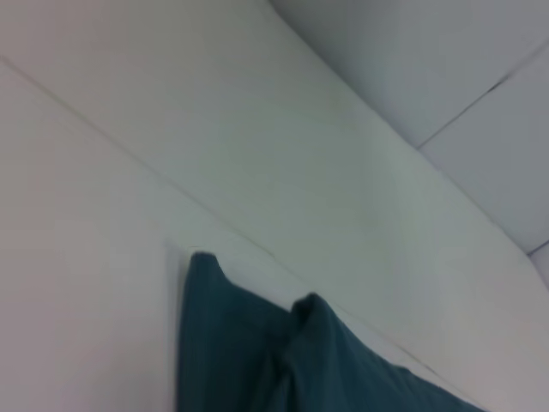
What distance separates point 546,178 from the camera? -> 101.1 cm
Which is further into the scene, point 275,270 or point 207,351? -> Point 275,270
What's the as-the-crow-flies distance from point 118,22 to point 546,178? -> 88.9 cm
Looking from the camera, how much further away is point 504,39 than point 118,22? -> 44.1 cm
